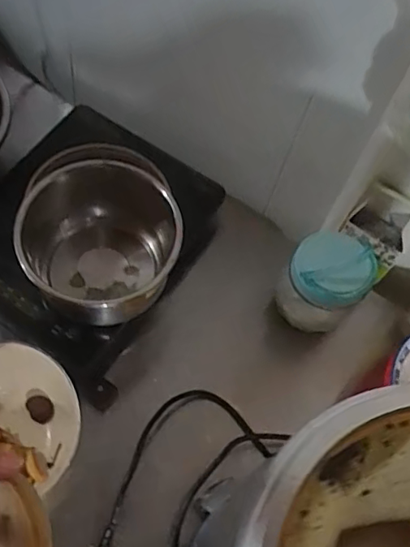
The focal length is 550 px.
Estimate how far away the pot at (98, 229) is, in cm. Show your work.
Edges: (97, 157), (97, 326)
Physical size ≈ 20.8 cm
Size in pixels = 326 − 157 = 169 px
Distance from the camera = focal length × physical size ÷ size in pixels = 550 × 20.8 ÷ 169 = 67.7 cm
